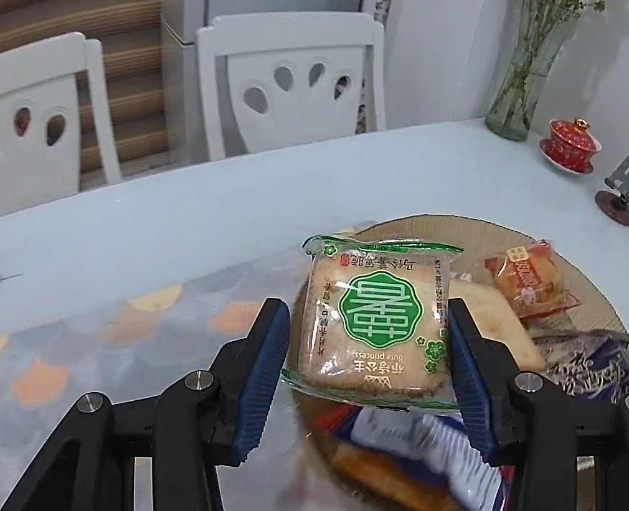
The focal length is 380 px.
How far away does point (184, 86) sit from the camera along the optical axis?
35.94 inches

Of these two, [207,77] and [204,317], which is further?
[207,77]

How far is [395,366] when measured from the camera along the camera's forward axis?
0.099 m

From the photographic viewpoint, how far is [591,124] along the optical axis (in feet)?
1.851

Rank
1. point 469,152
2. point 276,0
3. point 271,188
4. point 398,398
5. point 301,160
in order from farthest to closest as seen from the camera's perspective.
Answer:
point 276,0 > point 469,152 > point 301,160 > point 271,188 > point 398,398

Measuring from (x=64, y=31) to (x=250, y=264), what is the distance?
138.4 centimetres

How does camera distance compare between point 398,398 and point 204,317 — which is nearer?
point 398,398

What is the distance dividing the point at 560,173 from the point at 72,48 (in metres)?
0.837

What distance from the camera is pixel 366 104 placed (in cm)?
69.8

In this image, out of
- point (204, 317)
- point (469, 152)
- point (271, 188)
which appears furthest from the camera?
point (469, 152)

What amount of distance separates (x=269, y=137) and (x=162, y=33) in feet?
3.055

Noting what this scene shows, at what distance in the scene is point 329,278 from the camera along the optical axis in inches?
4.47

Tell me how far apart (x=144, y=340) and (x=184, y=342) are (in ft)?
0.117

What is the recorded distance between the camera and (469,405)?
8.0cm

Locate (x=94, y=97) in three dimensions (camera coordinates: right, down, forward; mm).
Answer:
(-340, -222, 472)

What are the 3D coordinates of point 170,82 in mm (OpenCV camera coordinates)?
(-505, -566, 1138)

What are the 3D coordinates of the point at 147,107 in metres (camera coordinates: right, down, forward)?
(-0.735, -0.604, 1.437)

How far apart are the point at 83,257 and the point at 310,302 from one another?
33.7 cm

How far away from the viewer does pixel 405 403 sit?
0.099 m

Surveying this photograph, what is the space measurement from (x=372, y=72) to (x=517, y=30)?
0.299 m

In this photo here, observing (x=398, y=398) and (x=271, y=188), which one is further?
(x=271, y=188)

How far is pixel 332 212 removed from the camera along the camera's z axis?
0.434 metres

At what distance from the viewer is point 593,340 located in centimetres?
20.3
